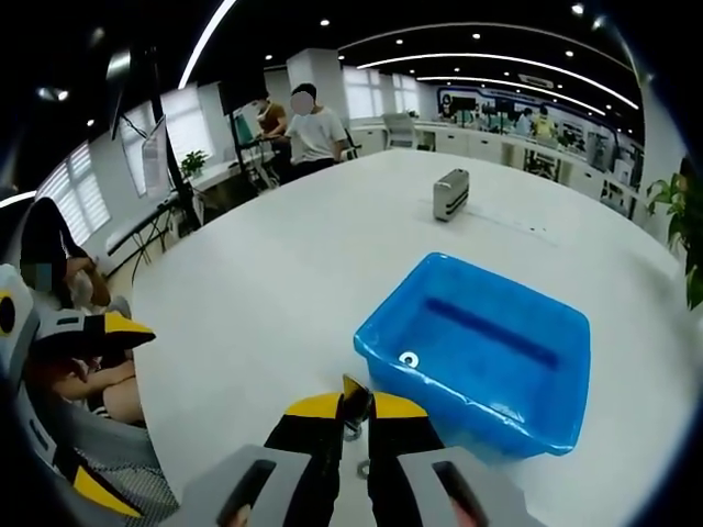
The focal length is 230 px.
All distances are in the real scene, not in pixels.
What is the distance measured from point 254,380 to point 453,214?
0.37 m

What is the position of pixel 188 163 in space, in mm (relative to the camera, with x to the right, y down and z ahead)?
(-2018, -1412, 2017)

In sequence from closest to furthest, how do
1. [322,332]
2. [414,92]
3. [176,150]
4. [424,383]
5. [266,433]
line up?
[424,383] < [266,433] < [322,332] < [176,150] < [414,92]

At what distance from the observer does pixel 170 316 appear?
26.2 cm

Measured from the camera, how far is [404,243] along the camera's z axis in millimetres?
322

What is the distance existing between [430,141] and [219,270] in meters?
2.87

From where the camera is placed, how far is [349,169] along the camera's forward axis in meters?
0.70

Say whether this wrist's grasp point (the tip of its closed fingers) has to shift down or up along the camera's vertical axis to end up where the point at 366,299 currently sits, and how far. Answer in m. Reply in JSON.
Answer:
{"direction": "up", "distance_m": 0.040}

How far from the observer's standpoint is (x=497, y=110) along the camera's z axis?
2.94m

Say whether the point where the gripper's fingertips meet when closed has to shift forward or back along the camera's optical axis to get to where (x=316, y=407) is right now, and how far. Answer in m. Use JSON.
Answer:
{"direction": "back", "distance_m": 0.042}

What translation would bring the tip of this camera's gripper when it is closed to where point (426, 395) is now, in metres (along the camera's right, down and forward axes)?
(0.041, 0.012, 0.003)

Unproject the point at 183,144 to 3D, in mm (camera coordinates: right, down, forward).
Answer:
(-2826, -2235, 2568)

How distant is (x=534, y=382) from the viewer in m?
0.14

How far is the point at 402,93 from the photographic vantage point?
416.0 centimetres

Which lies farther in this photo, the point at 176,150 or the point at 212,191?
the point at 176,150

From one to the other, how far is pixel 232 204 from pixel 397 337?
8.513 ft

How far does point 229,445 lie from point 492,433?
0.645ft

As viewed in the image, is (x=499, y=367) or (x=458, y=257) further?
(x=458, y=257)

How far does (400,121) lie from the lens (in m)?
2.15

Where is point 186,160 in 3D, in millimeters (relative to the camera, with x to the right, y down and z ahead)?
(-2054, -1445, 1999)

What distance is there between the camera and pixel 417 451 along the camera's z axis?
0.06m

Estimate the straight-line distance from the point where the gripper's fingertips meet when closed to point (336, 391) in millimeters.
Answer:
57

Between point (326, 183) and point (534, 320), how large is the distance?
586 mm

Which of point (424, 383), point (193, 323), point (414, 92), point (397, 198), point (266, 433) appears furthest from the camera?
point (414, 92)

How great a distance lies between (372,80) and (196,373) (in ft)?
18.49

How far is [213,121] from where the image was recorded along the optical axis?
2709 millimetres
